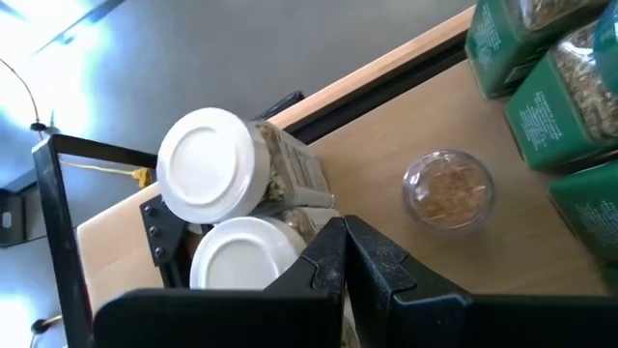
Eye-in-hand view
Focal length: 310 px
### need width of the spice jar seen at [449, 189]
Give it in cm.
3.7 cm

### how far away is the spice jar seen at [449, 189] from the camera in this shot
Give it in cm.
13.3 cm

